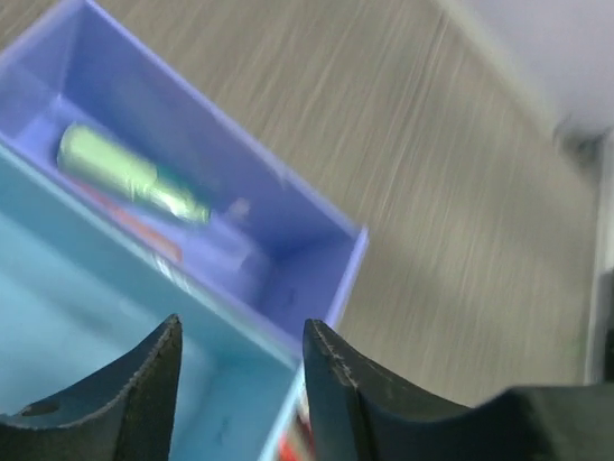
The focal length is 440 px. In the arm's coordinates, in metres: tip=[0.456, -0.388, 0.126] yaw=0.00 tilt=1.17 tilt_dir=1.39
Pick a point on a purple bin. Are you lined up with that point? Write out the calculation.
Purple bin: at (276, 252)
Spot straight below the gripper: (174, 348)
Error right in the image ≈ 0.061 m
Error up in the image ≈ 0.061 m
Image right, in the arm's axes = (cos(yaw), sin(yaw)) = (cos(0.00), sin(0.00)) = (1.000, 0.000)
Image up, in the arm's axes = (-sin(yaw), cos(yaw)) = (0.000, 1.000)
Move = error right · image right + error up · image up = 0.061 · (1.000, 0.000) + 0.061 · (0.000, 1.000) = (0.061, 0.061) m
Target = tip + move = (0.456, -0.388) + (0.061, 0.061) = (0.517, -0.327) m
Distance to move = √(0.061² + 0.061²) = 0.086 m
Lined up (within 0.02 m)? 0.086 ≥ 0.02, so no
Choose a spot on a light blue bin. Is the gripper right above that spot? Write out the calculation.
Light blue bin: at (25, 292)
Spot straight below the gripper: (174, 348)
Error right in the image ≈ -0.075 m
Error up in the image ≈ 0.023 m
Image right, in the arm's axes = (cos(yaw), sin(yaw)) = (cos(0.00), sin(0.00)) = (1.000, 0.000)
Image up, in the arm's axes = (-sin(yaw), cos(yaw)) = (0.000, 1.000)
Move = error right · image right + error up · image up = -0.075 · (1.000, 0.000) + 0.023 · (0.000, 1.000) = (-0.075, 0.023) m
Target = tip + move = (0.456, -0.388) + (-0.075, 0.023) = (0.381, -0.365) m
Distance to move = √((-0.075)² + 0.023²) = 0.078 m
Lined up (within 0.02 m)? 0.078 ≥ 0.02, so no
